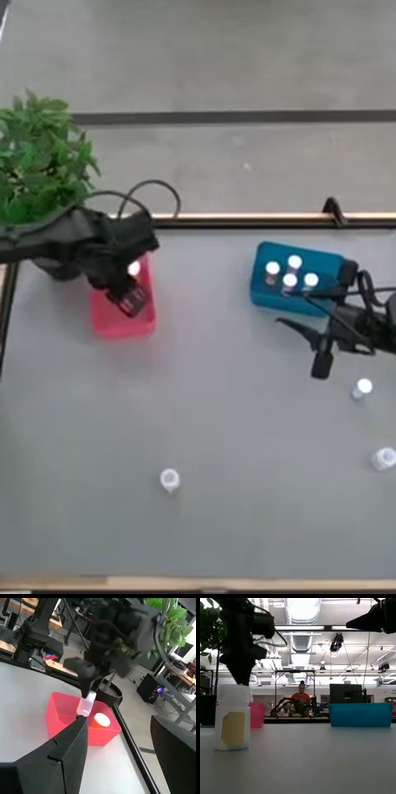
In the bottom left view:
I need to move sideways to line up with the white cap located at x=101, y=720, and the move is three centimetres to the left.
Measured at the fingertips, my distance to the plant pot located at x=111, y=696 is forty-four centimetres.
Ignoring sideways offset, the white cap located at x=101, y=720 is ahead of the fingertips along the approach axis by thirty-one centimetres.
